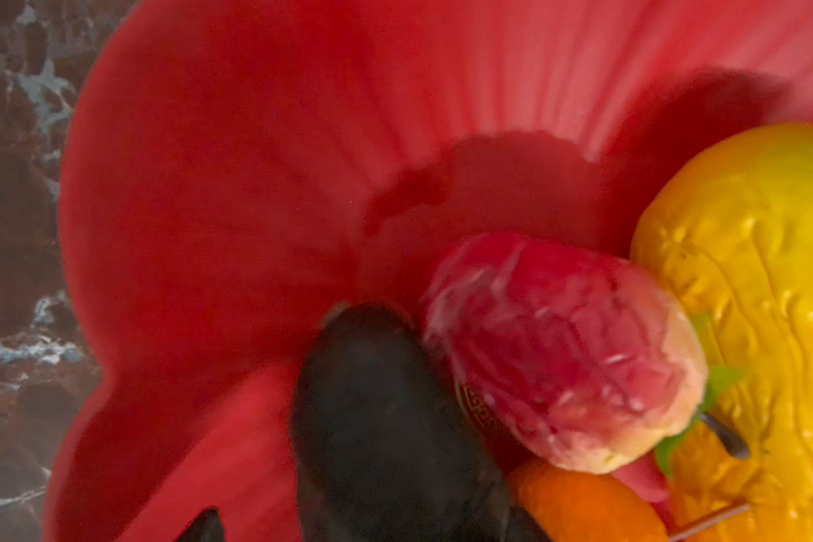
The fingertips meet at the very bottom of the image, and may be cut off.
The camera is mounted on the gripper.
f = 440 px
Tell me whether the fruit bowl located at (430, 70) is above or below the gripper axis in the wrist view, and how far. (in inches)
Should be 3.2 inches up.

distance left right from fingers to the fruit bowl? (in inches)
About 0.7 inches right, I think.

Where is the mango located at (746, 235) vertically relative to where my hand is pointing, in the wrist camera image? (in inches)
That's 2.0 inches up, gripper frame.

Should the TCP slide left or right to align with the mango located at (746, 235)?
Hmm, right.

